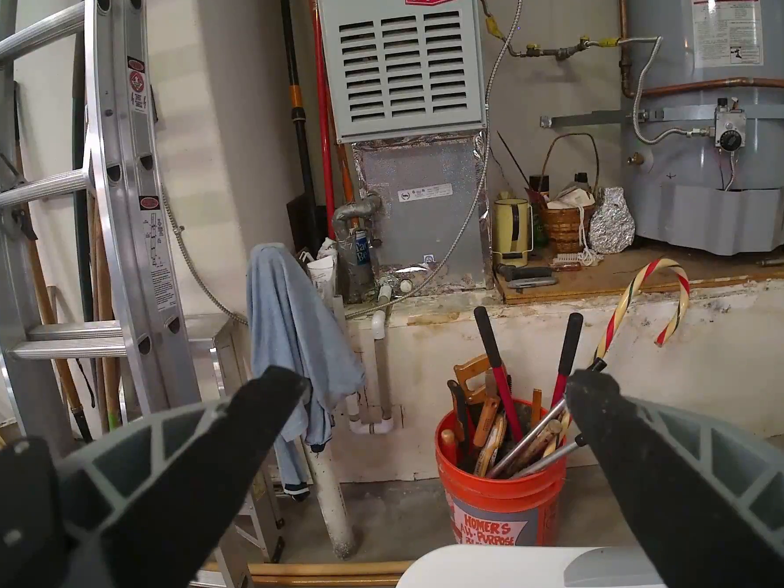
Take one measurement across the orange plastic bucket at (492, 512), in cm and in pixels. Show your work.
Real size ~ 27.9 cm
Edge pixels: (439, 476), (563, 483)
Size in pixels = sqrt((563 - 439)**2 + (483 - 476)**2) = 124 px
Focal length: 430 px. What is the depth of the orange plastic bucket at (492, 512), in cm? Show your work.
Distance = focal length * real size / size in pixels = 430 * 27.9 / 124 = 96.8 cm
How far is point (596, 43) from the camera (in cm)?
121.5
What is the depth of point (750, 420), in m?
1.26
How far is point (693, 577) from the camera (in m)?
0.07
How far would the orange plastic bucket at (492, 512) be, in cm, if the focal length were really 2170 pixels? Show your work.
Distance = focal length * real size / size in pixels = 2170 * 27.9 / 124 = 488.2 cm
